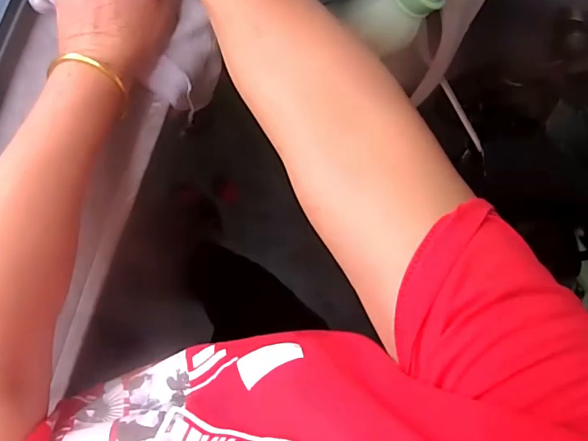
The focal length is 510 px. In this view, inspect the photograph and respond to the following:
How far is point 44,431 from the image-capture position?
0.754 ft

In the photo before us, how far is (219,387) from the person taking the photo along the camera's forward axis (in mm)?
262

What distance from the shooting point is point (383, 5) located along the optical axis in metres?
0.353

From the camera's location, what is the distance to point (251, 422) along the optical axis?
234mm

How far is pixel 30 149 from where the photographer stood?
27.8 cm

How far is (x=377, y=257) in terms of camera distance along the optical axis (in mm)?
267

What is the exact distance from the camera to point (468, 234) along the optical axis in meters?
0.217

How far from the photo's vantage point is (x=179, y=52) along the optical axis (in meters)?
0.378
